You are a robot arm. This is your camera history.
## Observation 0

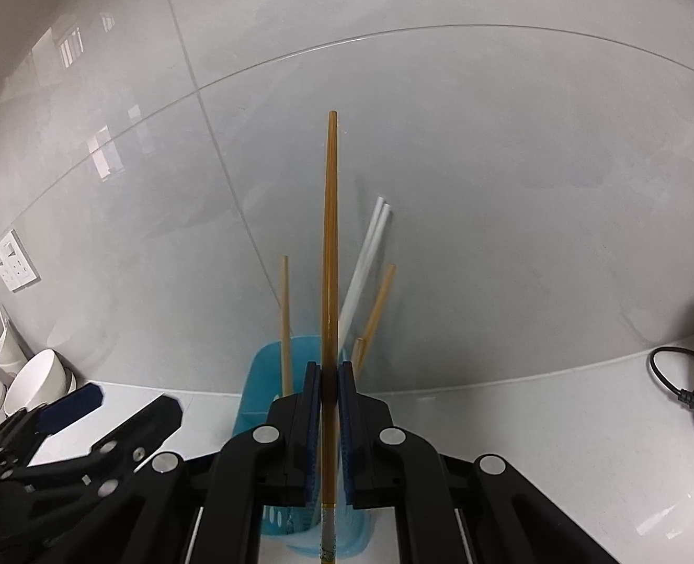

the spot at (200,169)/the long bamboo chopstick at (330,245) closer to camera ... long bamboo chopstick at (330,245)
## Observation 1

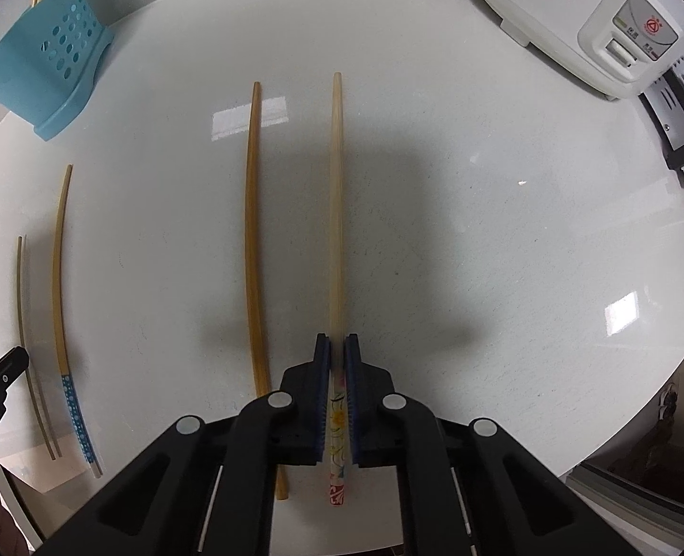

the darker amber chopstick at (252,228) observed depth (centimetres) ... 14.0
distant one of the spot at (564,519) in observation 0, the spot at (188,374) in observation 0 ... spot at (188,374) in observation 0
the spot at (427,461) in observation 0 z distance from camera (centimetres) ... 6.8
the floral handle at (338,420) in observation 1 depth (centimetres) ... 12.1
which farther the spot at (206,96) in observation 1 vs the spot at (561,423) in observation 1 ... spot at (206,96) in observation 1
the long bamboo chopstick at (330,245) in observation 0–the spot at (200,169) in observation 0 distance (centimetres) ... 14.6
